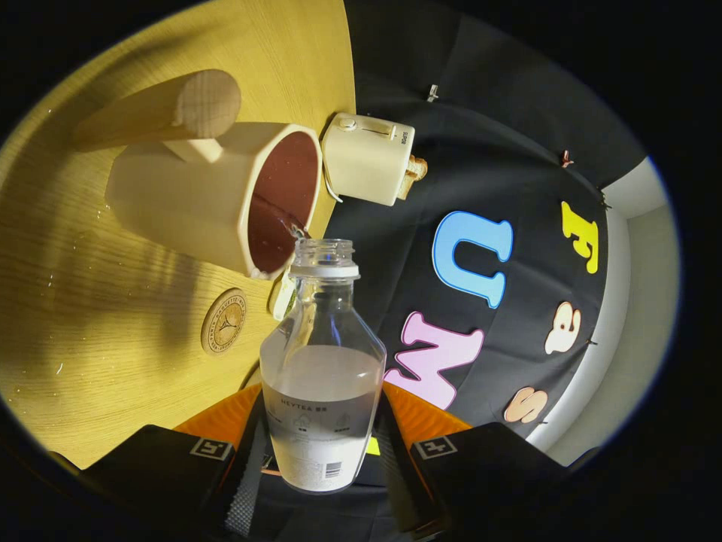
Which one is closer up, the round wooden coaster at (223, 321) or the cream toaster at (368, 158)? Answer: the round wooden coaster
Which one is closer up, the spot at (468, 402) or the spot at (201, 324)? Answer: the spot at (201, 324)
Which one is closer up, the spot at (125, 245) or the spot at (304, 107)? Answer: the spot at (125, 245)
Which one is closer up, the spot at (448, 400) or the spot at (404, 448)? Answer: the spot at (404, 448)
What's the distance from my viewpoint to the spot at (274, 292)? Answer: Around 35.9 cm.
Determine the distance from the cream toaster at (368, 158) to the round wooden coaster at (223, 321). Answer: About 37.1 cm.
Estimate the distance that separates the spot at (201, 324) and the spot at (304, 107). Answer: 36.2 cm or so.
